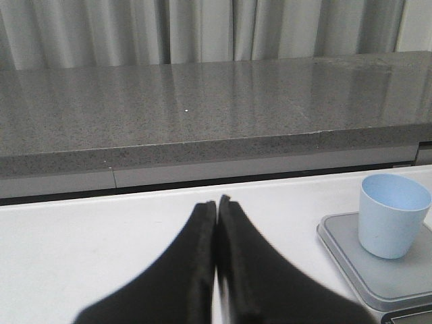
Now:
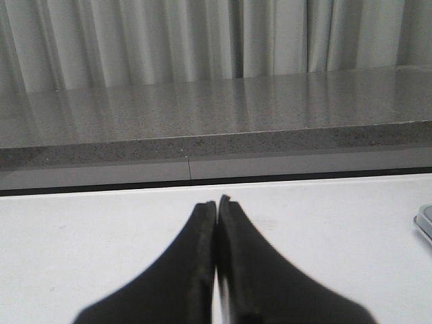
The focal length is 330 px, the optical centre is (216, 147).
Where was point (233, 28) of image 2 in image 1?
[159, 12]
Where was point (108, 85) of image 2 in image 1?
[18, 66]
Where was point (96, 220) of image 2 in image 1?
[13, 243]
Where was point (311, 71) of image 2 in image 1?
[237, 59]
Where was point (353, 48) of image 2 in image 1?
[276, 38]
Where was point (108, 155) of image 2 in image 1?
[22, 169]
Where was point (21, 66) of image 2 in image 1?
out of view
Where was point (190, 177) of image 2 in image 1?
[114, 185]
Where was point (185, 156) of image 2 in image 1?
[109, 167]
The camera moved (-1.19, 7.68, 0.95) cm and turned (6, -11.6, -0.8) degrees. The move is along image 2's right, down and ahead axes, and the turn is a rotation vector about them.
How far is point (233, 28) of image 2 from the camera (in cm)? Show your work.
Match in image 1: (159, 12)
Lens distortion: small
Corrected for the turn = (159, 12) rotated by (-6, 11.6, 0.8) degrees = (229, 52)
Parallax in y = 52 - 28 = 24 px
Pixels from centre = 52 - 147 = -95 px
Depth = (focal length · move down - pixels from centre · move ahead) / parallax = (330 · 7.68 - (-95) · 0.95) / 24 = (2534.4 - (-90.25)) / 24 = 2624.65 / 24 = 109.4 cm
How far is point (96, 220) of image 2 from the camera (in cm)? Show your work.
Match in image 1: (13, 243)
Lens distortion: small
Corrected for the turn = (13, 243) rotated by (-6, 11.6, 0.8) degrees = (89, 268)
Parallax in y = 268 - 220 = 48 px
Pixels from centre = 268 - 147 = 121 px
Depth = (focal length · move down - pixels from centre · move ahead) / parallax = (330 · 7.68 - 121 · 0.95) / 48 = (2534.4 - 114.95) / 48 = 2419.45 / 48 = 50.4 cm
